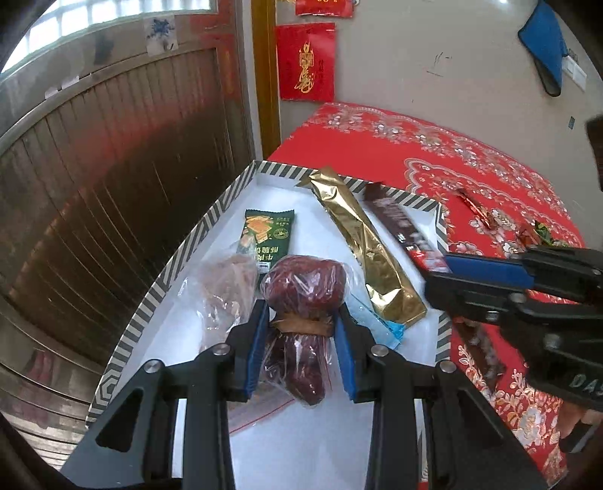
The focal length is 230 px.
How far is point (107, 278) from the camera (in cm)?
29.7
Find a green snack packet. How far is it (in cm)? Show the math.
Pixel: (267, 234)
Endpoints: (241, 236), (288, 244)
Apparent size = √((288 - 241)² + (244 - 236)²) = 48 px
Physical size ≈ 4.7 cm
Distance = focal length × physical size / apparent size = 230 × 4.7 / 48 = 22.5 cm
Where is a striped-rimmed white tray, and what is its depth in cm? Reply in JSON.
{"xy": [181, 256], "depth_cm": 17.9}
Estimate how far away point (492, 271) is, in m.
0.091
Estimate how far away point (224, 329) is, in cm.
13.3
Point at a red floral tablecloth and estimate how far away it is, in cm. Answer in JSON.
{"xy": [470, 181], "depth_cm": 32.8}
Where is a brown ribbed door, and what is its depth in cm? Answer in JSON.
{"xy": [132, 169], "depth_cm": 30.2}
